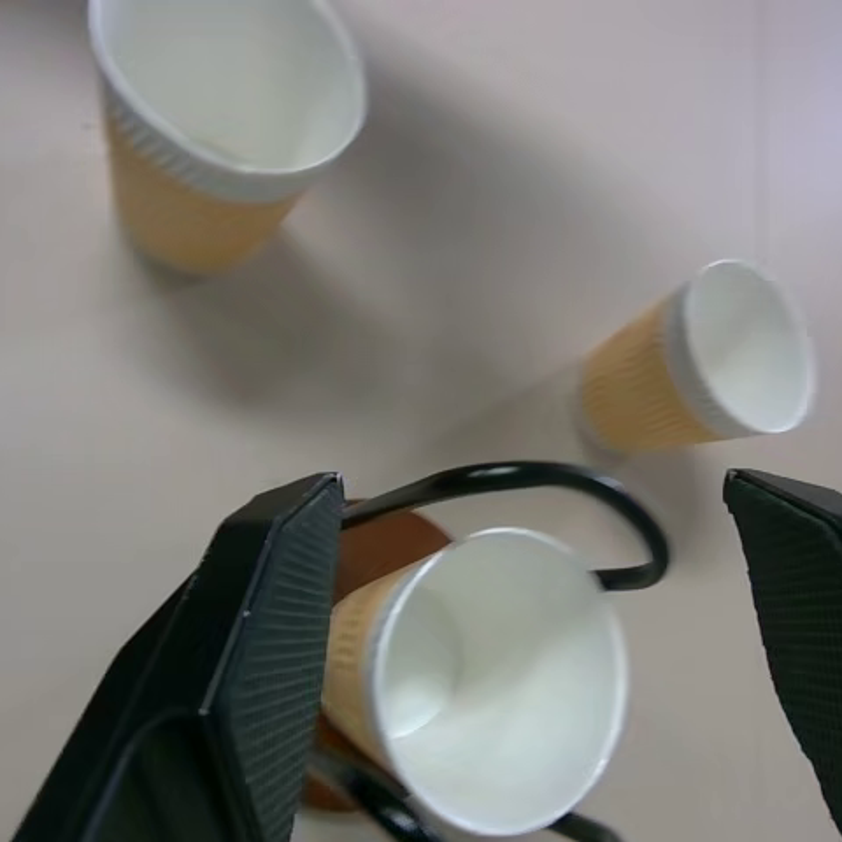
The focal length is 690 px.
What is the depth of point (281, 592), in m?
0.073
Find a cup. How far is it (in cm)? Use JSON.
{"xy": [234, 97], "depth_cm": 23.4}
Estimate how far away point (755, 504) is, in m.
0.095
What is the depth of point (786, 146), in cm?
49.5
